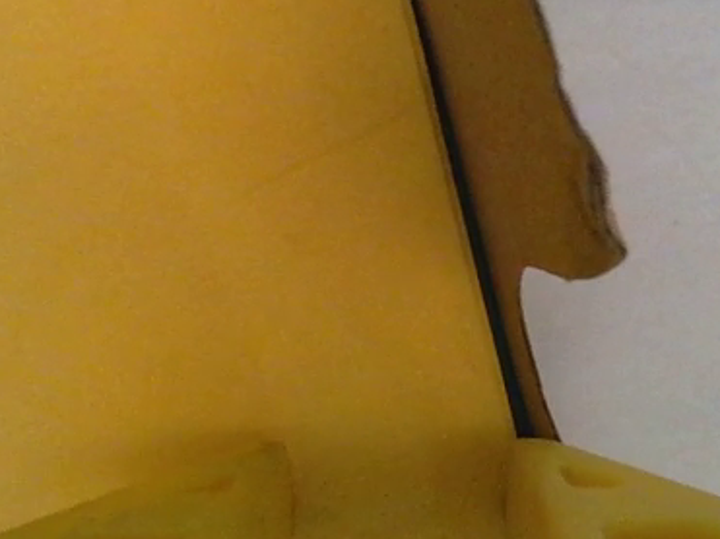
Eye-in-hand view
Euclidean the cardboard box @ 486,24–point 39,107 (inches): 2
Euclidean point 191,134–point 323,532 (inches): 2
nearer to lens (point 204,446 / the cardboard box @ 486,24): cardboard box @ 486,24
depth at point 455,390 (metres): 0.09
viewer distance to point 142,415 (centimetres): 9
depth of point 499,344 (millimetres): 94
